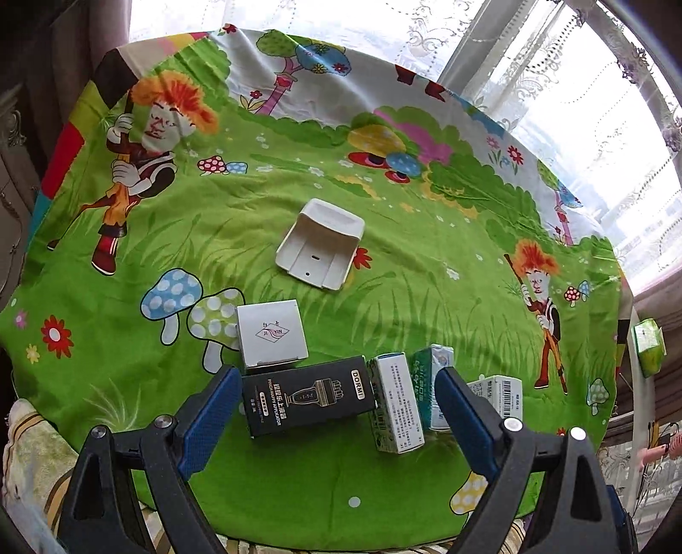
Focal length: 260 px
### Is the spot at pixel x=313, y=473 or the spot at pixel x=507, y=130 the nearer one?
spot at pixel x=313, y=473

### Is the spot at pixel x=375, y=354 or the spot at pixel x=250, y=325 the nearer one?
spot at pixel x=250, y=325

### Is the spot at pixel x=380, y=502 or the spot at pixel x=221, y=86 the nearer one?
spot at pixel x=380, y=502

